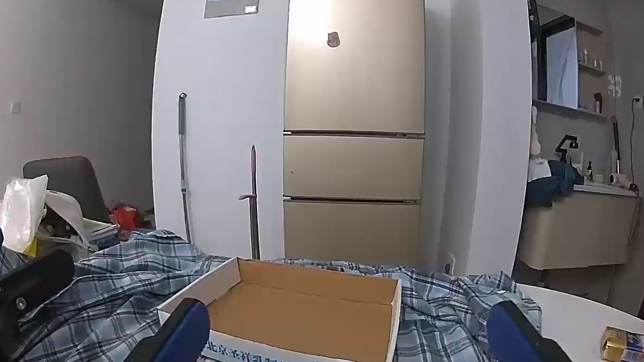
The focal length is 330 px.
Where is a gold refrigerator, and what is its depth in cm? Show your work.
Location: (353, 94)
Edges: (285, 100), (424, 104)
Span in the image = √((424 - 285)² + (104 - 100)²) = 139 px
Physical span ≈ 50.9 cm
Distance from the camera = focal length · physical span / span in the image = 330 · 50.9 / 139 = 120.8 cm
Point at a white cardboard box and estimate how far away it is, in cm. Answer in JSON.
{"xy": [279, 321], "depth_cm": 37.4}
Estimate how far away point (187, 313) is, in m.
0.089
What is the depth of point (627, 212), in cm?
125.0
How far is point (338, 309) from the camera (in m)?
0.412
